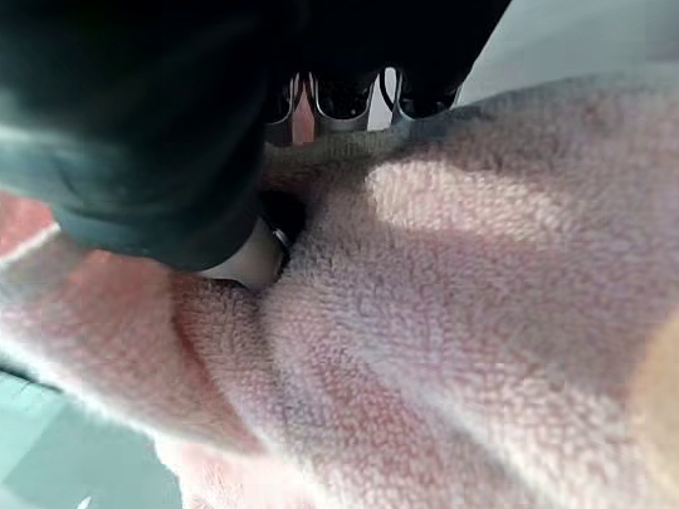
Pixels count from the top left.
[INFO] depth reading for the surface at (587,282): 3.5 inches
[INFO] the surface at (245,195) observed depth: 3.2 inches
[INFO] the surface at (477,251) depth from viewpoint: 3.8 inches
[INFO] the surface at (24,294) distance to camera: 3.0 inches
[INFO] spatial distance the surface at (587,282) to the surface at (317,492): 2.9 inches
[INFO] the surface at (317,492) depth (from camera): 3.4 inches
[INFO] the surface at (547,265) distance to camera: 3.6 inches
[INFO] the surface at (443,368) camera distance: 3.3 inches
